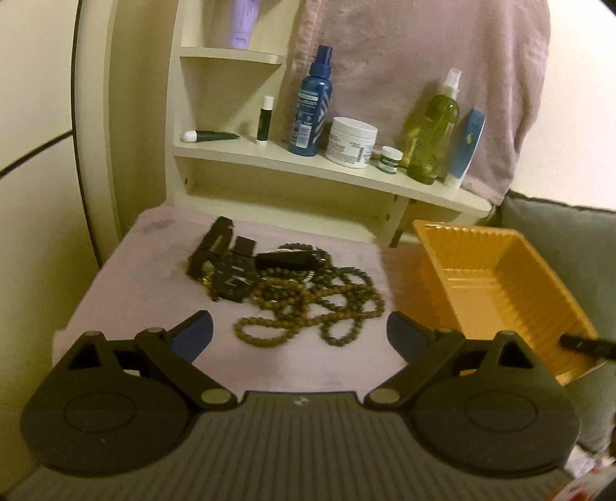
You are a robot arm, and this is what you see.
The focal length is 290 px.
shallower of point (436, 193) and point (171, 304): point (171, 304)
far object point (84, 131) vs point (182, 378): point (84, 131)
sensor-to-point (318, 9) distance: 28.9 cm
estimated depth of point (511, 64): 29.5 cm
depth at point (340, 50): 32.6 cm
